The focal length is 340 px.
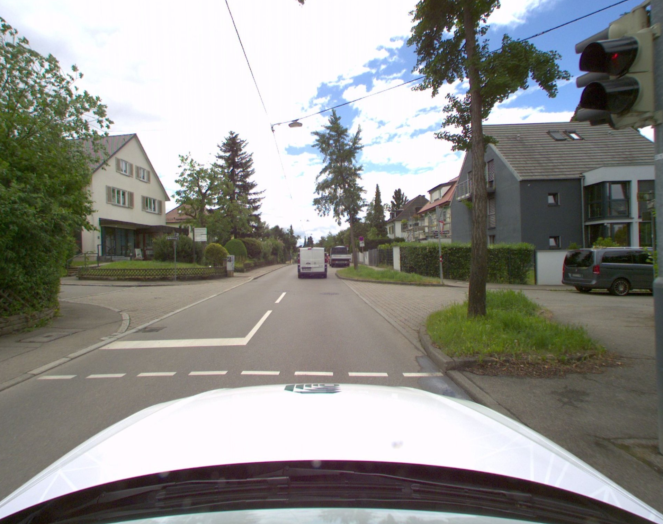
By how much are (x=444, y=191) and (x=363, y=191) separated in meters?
23.1

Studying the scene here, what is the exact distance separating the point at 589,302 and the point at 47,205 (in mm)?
15275

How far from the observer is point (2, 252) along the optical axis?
5.69 m

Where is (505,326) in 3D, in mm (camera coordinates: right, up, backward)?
(2683, -980, -5450)

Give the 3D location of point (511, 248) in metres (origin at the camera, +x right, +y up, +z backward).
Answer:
(8.89, 0.69, -17.45)

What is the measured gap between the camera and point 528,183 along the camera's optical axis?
2248 centimetres

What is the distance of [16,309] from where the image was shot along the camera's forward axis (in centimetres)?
624

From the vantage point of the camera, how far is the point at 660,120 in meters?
2.55

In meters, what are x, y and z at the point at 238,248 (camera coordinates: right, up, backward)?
(-8.72, 1.24, -30.65)

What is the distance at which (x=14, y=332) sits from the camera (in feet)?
20.1

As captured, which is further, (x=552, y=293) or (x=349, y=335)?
(x=552, y=293)

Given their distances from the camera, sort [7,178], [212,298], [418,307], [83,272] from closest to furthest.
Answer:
1. [7,178]
2. [83,272]
3. [418,307]
4. [212,298]

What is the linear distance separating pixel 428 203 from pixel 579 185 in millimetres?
25777

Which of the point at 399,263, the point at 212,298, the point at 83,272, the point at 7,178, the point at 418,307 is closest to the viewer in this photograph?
the point at 7,178

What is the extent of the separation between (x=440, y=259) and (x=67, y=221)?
568 inches

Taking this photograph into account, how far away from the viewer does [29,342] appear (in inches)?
219

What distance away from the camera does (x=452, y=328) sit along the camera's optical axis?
218 inches

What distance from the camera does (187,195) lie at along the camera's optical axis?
1337 inches

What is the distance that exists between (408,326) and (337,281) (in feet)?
36.5

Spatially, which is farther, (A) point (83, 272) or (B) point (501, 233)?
(B) point (501, 233)

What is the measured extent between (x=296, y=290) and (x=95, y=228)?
7500 millimetres

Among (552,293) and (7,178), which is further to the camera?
(552,293)

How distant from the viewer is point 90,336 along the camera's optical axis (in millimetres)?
6238
